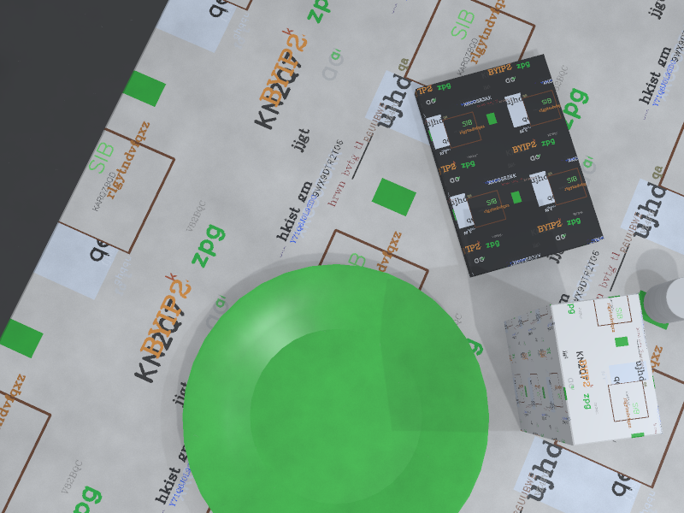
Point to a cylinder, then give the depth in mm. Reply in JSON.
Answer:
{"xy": [665, 302], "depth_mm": 713}

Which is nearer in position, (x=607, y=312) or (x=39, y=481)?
(x=607, y=312)

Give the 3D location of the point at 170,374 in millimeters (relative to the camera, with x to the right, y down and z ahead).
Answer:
(-147, 102, 756)

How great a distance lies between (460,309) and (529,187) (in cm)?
12.1

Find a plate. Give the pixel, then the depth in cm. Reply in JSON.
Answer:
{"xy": [335, 400], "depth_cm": 74.9}

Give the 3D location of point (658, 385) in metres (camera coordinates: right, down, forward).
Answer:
(0.272, 0.110, 0.755)

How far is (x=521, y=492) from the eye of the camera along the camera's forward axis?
74.2cm

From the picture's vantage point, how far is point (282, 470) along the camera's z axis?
74.1cm

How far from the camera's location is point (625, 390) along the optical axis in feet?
1.910

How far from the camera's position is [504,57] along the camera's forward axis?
2.611ft

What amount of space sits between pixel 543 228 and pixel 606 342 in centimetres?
19.0

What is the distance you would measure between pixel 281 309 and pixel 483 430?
0.644 ft

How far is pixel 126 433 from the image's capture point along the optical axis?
749mm

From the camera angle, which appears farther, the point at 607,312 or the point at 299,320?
the point at 299,320

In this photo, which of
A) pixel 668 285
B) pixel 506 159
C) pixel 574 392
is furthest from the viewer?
pixel 506 159

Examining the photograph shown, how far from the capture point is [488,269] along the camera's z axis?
75.4cm

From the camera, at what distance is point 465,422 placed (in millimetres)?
734

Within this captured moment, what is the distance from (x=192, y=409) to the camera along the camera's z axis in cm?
73.1

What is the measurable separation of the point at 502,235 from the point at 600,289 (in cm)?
9.9
